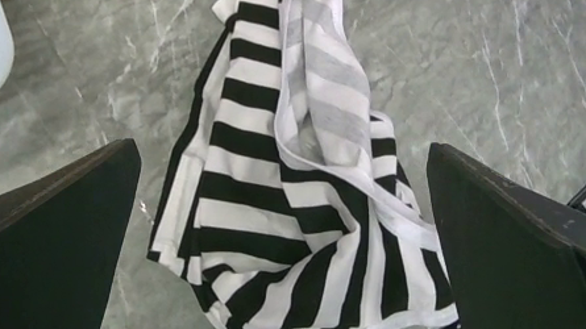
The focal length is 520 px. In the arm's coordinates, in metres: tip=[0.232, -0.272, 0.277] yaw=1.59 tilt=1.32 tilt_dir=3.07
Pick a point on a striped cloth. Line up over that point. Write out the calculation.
Striped cloth: pixel (291, 225)
Spot straight below the gripper: (168, 251)
Gap right in the image ~ 0.085 m
Gap up in the image ~ 0.022 m
Image right, in the arm's axes = (cos(yaw), sin(yaw)) = (cos(1.59), sin(1.59)) = (-0.019, 1.000)
Image up, in the arm's axes = (-sin(yaw), cos(yaw)) = (-1.000, -0.019)
Move = gap right * image right + gap up * image up = 0.085 * (-0.019, 1.000) + 0.022 * (-1.000, -0.019) = (-0.024, 0.085) m
New position = tip + move = (0.232, -0.272) + (-0.024, 0.085) = (0.208, -0.187) m
Length of the move = sqrt((-0.024)**2 + 0.085**2) = 0.088 m
Lined up before the move (within 0.02 m)? 0.088 >= 0.02, so no
